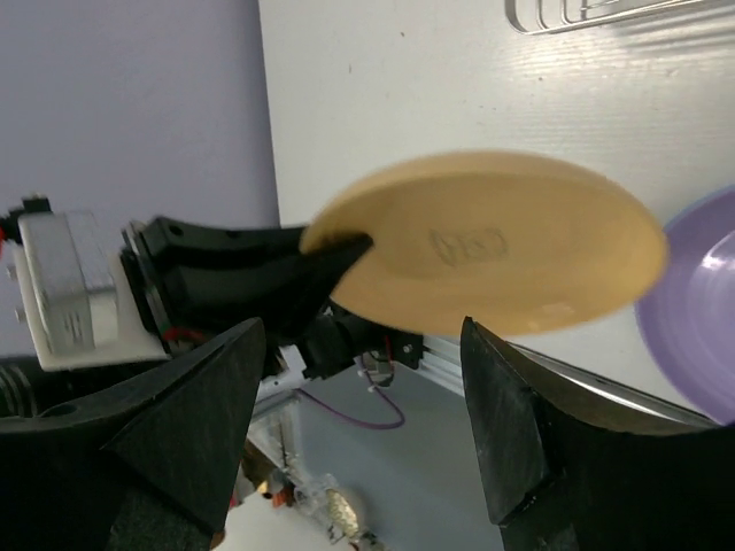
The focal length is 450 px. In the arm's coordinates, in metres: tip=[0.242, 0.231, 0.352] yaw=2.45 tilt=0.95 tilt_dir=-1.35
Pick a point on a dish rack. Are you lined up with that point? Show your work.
Dish rack: at (532, 17)
Spot straight below the gripper: (576, 243)
Gap right in the picture ~ -0.154 m
Gap up in the picture ~ 0.148 m
Picture right, in the arm's axes = (cos(yaw), sin(yaw)) = (cos(2.45), sin(2.45)) = (-0.770, 0.638)
Picture up, in the arm's axes = (-sin(yaw), cos(yaw)) = (-0.638, -0.770)
Move = gap right * picture right + gap up * picture up = -0.154 * (-0.770, 0.638) + 0.148 * (-0.638, -0.770) = (0.024, -0.212) m
Goal = tip + move = (0.242, 0.231) + (0.024, -0.212) = (0.266, 0.019) m
Length of the move = sqrt(0.024**2 + (-0.212)**2) = 0.213 m
Lined up (within 0.02 m)? 0.213 >= 0.02, so no
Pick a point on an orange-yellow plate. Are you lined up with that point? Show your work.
Orange-yellow plate: at (524, 243)
Spot straight below the gripper: (576, 243)
Gap right in the picture ~ -0.029 m
Gap up in the picture ~ -0.006 m
Picture right, in the arm's axes = (cos(yaw), sin(yaw)) = (cos(2.45), sin(2.45)) = (-0.770, 0.638)
Picture up, in the arm's axes = (-sin(yaw), cos(yaw)) = (-0.638, -0.770)
Move = gap right * picture right + gap up * picture up = -0.029 * (-0.770, 0.638) + (-0.006) * (-0.638, -0.770) = (0.026, -0.014) m
Goal = tip + move = (0.242, 0.231) + (0.026, -0.014) = (0.268, 0.217) m
Length of the move = sqrt(0.026**2 + (-0.014)**2) = 0.030 m
Lined up (within 0.02 m)? 0.030 >= 0.02, so no
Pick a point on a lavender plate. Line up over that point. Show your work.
Lavender plate: at (687, 312)
Spot straight below the gripper: (576, 243)
Gap right in the picture ~ 0.021 m
Gap up in the picture ~ -0.090 m
Picture right, in the arm's axes = (cos(yaw), sin(yaw)) = (cos(2.45), sin(2.45)) = (-0.770, 0.638)
Picture up, in the arm's axes = (-sin(yaw), cos(yaw)) = (-0.638, -0.770)
Move = gap right * picture right + gap up * picture up = 0.021 * (-0.770, 0.638) + (-0.090) * (-0.638, -0.770) = (0.041, 0.083) m
Goal = tip + move = (0.242, 0.231) + (0.041, 0.083) = (0.283, 0.314) m
Length of the move = sqrt(0.041**2 + 0.083**2) = 0.093 m
Lined up to begin with (within 0.02 m)? 0.093 >= 0.02, so no
